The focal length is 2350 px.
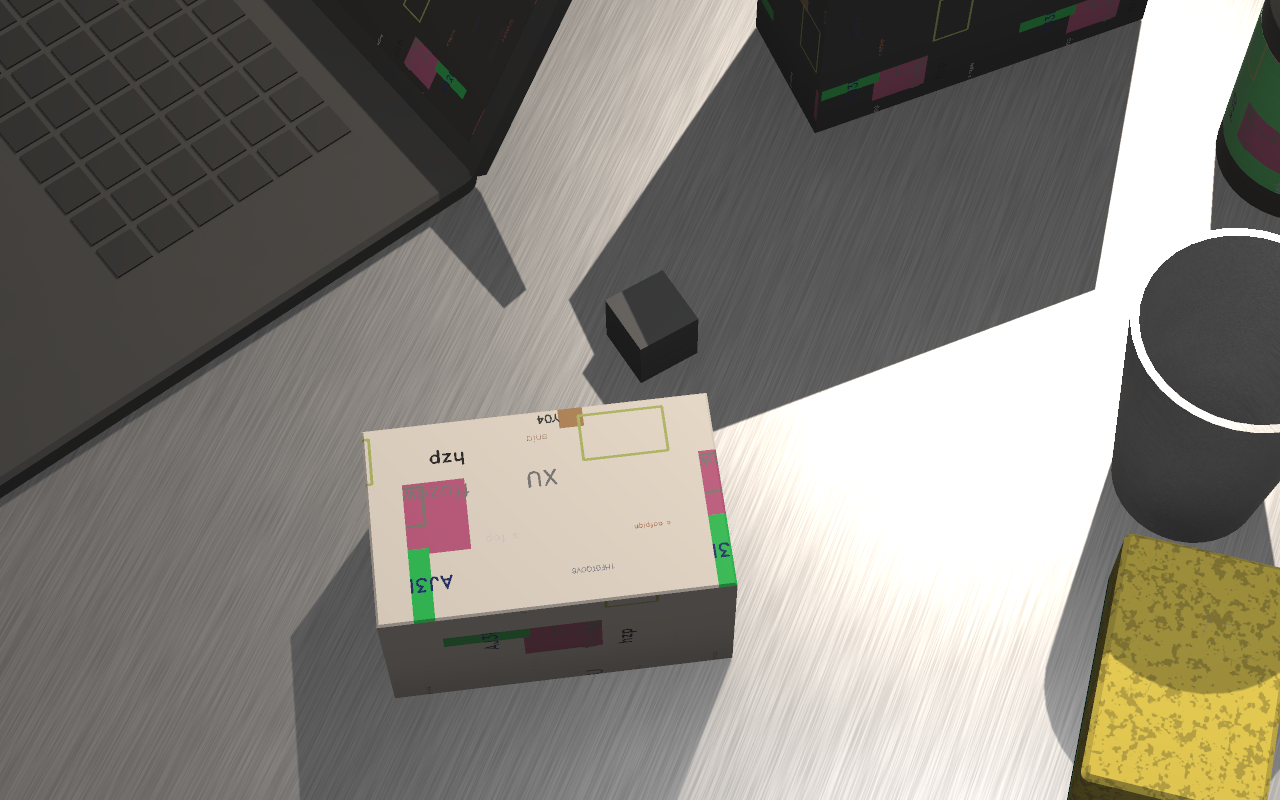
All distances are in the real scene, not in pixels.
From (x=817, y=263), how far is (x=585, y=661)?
19.7cm

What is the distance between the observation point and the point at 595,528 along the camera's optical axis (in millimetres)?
805

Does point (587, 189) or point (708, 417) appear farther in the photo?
point (587, 189)

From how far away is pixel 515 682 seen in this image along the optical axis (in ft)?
2.771

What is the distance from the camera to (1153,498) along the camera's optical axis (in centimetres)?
84.9

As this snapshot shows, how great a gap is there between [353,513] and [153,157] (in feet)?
0.579

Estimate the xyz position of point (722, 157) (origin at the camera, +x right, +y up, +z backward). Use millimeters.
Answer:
(34, 99, -957)

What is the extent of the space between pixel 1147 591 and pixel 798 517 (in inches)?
5.22

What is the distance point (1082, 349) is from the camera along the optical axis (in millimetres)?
912

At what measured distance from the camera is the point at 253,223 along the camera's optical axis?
0.929m

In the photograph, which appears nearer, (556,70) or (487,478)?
(487,478)

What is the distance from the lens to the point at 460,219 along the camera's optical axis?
3.095 feet

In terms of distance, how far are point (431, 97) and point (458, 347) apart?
0.349 ft

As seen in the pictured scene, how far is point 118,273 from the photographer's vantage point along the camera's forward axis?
0.917 metres

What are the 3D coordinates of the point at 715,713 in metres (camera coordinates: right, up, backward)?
(0.027, -0.112, -0.841)

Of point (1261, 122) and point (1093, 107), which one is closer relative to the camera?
point (1261, 122)

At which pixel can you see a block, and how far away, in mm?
(651,326), 889 mm

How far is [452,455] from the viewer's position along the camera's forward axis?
81.9cm
